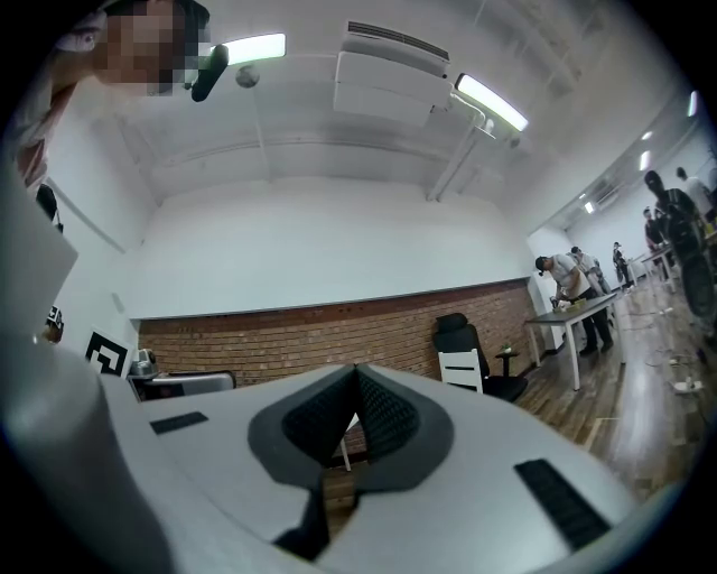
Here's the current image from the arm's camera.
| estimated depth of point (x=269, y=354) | 125 cm. |
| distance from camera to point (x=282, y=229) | 155 cm. |
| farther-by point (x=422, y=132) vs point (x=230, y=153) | 34 cm. |
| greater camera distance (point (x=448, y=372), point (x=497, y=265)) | Point (x=497, y=265). |
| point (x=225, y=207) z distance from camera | 151 cm. |
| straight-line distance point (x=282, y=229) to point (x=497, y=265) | 277 cm. |
